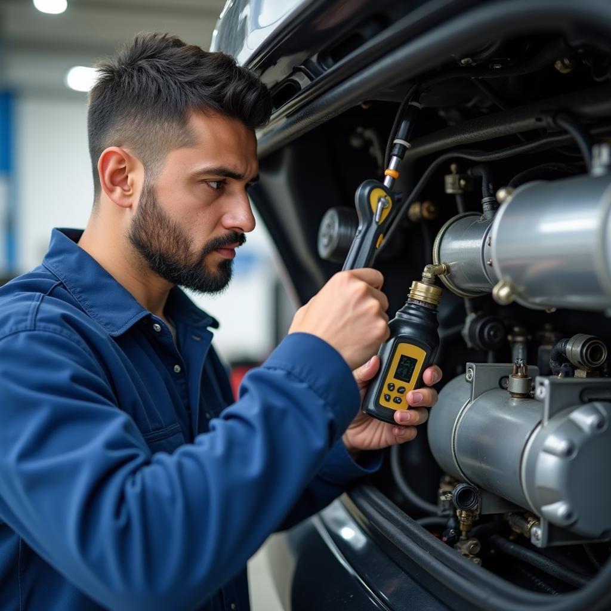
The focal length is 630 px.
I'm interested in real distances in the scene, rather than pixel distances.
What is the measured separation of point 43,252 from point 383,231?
550 cm

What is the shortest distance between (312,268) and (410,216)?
228 mm

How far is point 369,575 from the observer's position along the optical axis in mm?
842

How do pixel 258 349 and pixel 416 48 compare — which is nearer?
pixel 416 48

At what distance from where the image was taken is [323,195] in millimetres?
1085

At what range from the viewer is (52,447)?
57 cm

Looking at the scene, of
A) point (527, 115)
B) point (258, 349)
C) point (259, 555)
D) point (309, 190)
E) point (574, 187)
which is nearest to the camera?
point (574, 187)

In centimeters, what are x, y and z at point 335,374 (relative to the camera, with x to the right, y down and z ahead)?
(3, 7, 60)

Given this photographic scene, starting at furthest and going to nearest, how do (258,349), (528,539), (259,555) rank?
1. (258,349)
2. (259,555)
3. (528,539)

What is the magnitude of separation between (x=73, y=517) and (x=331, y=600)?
45cm

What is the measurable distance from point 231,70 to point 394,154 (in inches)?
11.2

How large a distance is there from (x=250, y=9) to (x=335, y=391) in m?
0.48

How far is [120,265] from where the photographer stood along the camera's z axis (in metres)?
0.92

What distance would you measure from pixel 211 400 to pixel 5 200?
5.39 m

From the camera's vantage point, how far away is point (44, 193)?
226 inches

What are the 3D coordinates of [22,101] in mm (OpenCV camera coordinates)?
(-2606, -1881, 5762)

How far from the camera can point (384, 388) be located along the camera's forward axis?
75 centimetres

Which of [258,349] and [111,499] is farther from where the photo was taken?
[258,349]

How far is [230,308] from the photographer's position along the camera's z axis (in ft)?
19.6

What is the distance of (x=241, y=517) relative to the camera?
1.79 ft

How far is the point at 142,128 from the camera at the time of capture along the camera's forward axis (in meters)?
0.90

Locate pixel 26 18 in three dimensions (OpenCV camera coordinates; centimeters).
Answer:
(-183, -189, 412)

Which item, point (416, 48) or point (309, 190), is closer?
point (416, 48)
